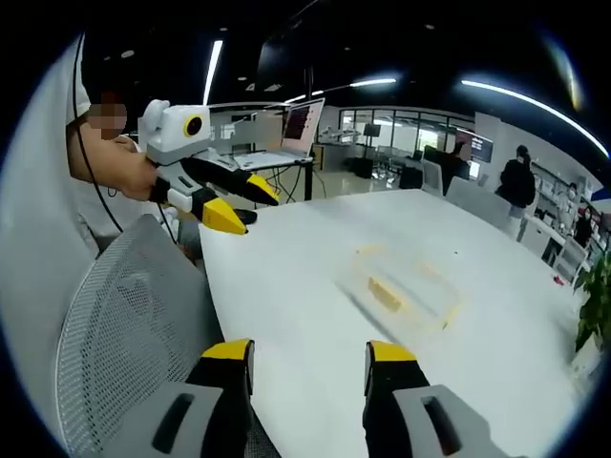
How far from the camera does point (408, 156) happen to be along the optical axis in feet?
14.661

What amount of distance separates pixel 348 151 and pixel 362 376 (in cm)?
549.5

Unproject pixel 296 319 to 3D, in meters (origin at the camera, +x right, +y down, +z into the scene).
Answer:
(-0.015, 0.109, 0.284)

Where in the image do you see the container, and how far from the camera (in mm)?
[406,285], 349 mm

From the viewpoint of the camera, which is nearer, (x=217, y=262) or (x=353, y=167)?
(x=217, y=262)

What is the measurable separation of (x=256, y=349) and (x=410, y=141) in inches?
236.18

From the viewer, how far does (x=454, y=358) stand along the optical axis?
205 millimetres

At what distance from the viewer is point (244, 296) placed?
1.042 ft

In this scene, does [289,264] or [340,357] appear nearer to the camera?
[340,357]

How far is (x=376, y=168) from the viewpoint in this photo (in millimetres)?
4843

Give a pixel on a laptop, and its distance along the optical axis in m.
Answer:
(295, 129), 0.767 m

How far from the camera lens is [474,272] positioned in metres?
0.382

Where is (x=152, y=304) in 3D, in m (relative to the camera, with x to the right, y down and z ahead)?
(-0.173, 0.066, 0.170)

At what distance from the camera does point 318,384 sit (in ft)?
0.647

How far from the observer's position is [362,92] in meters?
4.493

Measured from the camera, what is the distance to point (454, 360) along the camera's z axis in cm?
20.2

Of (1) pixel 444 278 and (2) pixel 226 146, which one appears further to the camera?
(2) pixel 226 146

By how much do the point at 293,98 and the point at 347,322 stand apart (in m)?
6.023

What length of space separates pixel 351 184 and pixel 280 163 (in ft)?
11.763
